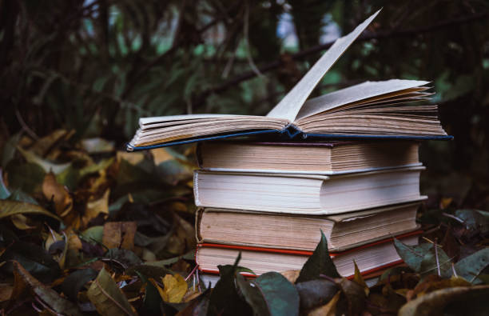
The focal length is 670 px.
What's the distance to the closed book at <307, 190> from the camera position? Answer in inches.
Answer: 21.9in
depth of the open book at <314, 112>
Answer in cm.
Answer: 57.3cm
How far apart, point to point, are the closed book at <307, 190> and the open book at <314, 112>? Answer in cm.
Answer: 6.8cm
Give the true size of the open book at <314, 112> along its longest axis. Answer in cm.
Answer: 25.6cm
